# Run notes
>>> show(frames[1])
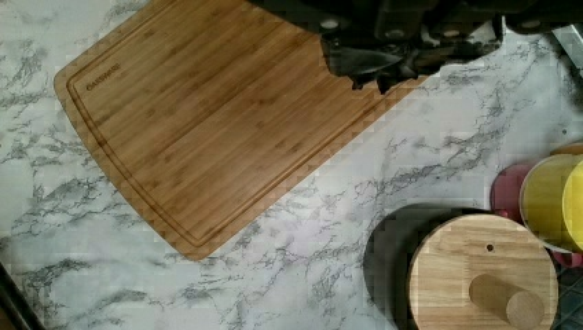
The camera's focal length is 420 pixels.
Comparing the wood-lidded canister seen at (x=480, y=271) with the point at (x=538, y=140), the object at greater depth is the point at (x=538, y=140).
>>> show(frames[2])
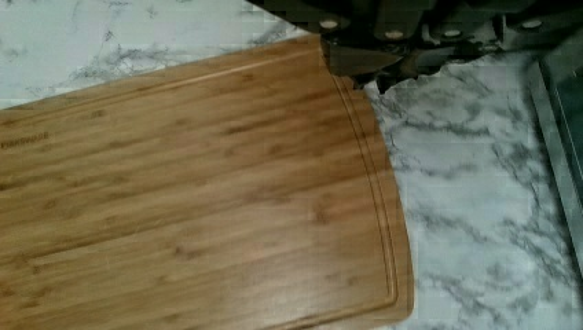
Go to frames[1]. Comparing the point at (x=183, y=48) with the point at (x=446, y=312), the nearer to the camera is the point at (x=446, y=312).
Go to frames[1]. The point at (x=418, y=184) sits 557 mm from the camera.
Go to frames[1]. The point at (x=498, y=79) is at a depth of 571 mm.
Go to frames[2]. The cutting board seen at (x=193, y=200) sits 416 mm from the camera.
